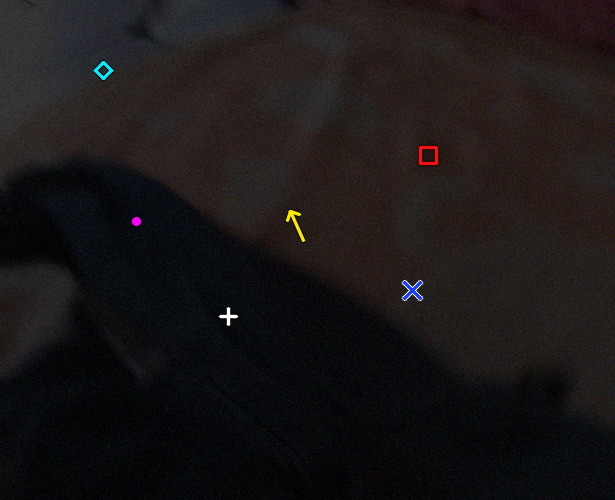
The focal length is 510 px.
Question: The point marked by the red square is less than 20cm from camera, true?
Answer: nope

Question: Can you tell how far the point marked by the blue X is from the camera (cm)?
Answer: 27.5

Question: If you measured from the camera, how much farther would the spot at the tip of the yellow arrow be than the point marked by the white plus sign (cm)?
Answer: 21.7

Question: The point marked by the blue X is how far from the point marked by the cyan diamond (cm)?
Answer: 122.8

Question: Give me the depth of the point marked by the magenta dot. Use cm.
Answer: 15.9

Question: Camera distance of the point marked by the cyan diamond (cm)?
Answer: 122.3

